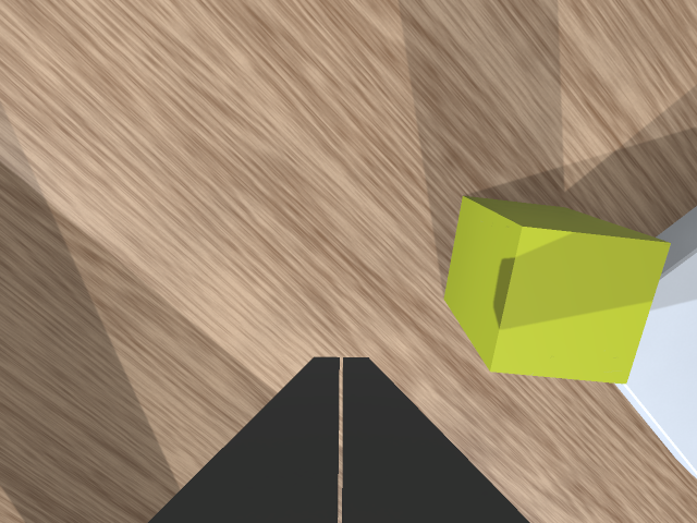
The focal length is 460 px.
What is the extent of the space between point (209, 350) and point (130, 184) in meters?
0.070

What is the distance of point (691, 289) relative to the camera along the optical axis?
0.159m

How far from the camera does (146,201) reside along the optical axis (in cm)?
16.7

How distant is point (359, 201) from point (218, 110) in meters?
0.059

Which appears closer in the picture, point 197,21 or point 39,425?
point 197,21

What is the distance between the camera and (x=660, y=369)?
168 mm

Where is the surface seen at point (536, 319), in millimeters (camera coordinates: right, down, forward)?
(50, 16, 123)

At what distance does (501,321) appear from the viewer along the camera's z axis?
0.122 m

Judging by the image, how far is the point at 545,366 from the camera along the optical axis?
126 mm

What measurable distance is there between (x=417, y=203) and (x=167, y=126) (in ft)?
0.306

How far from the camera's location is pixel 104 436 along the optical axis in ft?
0.637

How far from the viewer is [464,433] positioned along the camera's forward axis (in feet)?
0.650

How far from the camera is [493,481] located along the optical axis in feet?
0.674

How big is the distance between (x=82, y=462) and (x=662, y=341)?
0.237m

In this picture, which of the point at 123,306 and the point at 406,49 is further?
the point at 123,306

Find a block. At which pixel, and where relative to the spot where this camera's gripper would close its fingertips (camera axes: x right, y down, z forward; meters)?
(551, 289), offset (0.055, -0.020, 0.015)

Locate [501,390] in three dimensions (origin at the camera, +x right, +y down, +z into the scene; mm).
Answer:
(64, 54, 193)

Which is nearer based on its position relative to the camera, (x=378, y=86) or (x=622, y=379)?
(x=622, y=379)
